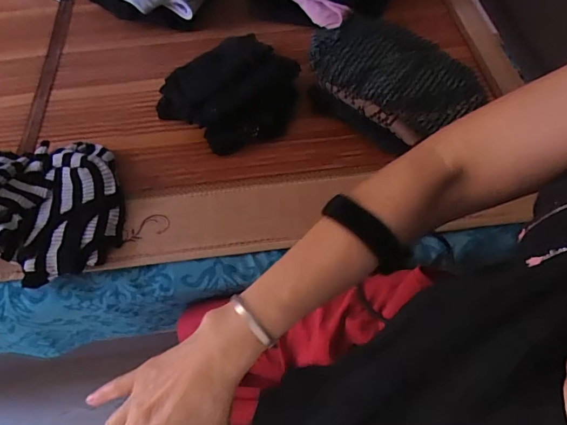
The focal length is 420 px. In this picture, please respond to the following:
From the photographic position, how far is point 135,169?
67.2 centimetres

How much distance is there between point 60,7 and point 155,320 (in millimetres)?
751

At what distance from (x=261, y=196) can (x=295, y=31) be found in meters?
0.413

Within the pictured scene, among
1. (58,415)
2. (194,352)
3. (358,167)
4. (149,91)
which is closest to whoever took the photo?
(194,352)

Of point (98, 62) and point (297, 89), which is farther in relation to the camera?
point (98, 62)

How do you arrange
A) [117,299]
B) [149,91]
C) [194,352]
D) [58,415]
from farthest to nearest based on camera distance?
[58,415] → [149,91] → [117,299] → [194,352]

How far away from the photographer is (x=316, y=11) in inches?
32.80

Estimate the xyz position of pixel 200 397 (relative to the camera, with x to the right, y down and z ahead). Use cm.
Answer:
(-6.2, 13.7, 30.9)

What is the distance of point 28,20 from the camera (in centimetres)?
89.9

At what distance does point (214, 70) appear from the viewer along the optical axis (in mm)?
678

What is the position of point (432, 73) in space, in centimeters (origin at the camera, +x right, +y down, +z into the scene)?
(21.7, -20.3, 61.0)

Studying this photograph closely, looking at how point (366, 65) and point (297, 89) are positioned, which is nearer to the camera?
point (366, 65)

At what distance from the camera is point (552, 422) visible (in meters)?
0.186

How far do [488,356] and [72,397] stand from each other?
108.7cm

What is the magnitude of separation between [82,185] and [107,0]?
19.76 inches

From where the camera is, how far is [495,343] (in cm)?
20.6

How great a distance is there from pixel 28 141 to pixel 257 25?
49.1 centimetres

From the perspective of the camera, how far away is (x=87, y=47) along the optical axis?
2.826ft

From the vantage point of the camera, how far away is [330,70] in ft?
2.069

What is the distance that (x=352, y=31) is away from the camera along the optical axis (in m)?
0.636

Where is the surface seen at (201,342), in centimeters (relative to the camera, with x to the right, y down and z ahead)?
(-6.3, 9.9, 32.0)

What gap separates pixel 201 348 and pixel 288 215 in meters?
0.332
